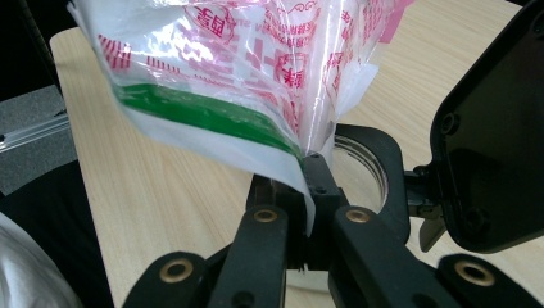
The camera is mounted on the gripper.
shallower of point 127,203 and point 461,193: Point 461,193
shallower of point 103,229 and point 448,159: Point 448,159
shallower of point 128,188 and point 440,171: Point 440,171
